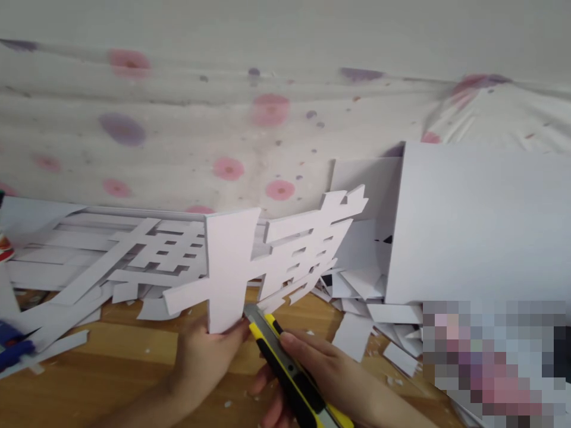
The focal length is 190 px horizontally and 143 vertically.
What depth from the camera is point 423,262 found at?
1.317 feet

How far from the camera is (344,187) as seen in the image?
0.481 metres

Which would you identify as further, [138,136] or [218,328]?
[138,136]

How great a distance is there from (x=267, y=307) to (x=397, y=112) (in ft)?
1.661

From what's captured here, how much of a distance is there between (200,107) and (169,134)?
10.4 cm

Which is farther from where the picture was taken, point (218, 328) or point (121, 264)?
point (121, 264)

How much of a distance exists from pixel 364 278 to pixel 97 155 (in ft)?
2.393

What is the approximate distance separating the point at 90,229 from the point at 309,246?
55.6cm

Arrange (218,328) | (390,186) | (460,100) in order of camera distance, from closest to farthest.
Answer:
(218,328) → (460,100) → (390,186)

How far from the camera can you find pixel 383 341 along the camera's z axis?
0.341 m

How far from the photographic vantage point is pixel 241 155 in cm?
43.0

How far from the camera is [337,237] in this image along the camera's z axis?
0.966 feet

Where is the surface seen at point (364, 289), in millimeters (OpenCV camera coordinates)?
(160, 203, 403)

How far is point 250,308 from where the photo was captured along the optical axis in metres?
0.228

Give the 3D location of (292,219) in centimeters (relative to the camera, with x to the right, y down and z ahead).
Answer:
(0.6, 0.7, 18.1)

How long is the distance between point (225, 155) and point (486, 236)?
0.591m

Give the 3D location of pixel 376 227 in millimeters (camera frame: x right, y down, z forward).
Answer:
(245, 49, 536)

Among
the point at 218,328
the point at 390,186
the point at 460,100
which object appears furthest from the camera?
the point at 390,186

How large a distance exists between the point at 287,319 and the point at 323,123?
511mm

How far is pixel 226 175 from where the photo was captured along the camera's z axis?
1.525 ft

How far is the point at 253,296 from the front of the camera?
237 millimetres

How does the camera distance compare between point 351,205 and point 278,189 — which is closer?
point 351,205

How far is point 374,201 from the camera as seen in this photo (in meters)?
0.516
